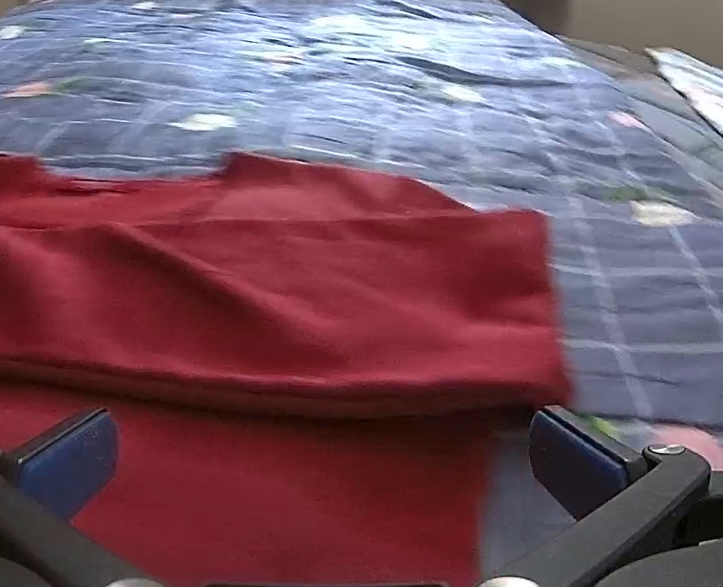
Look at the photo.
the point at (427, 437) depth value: 21.4 cm
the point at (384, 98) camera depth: 56.5 cm
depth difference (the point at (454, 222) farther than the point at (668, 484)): 23.2 cm
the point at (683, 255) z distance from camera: 35.5 cm
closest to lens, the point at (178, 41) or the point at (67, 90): The point at (67, 90)
